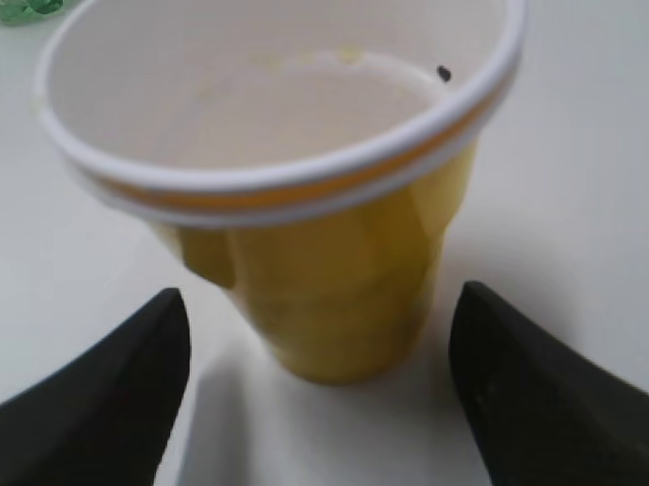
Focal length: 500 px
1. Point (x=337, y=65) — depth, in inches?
4.2
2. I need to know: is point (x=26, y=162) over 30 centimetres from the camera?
No
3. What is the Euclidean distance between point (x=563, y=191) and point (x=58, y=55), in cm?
12.8
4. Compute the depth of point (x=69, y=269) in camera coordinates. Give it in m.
0.153
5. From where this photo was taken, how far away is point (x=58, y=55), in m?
0.076
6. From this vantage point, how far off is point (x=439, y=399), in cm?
11.2
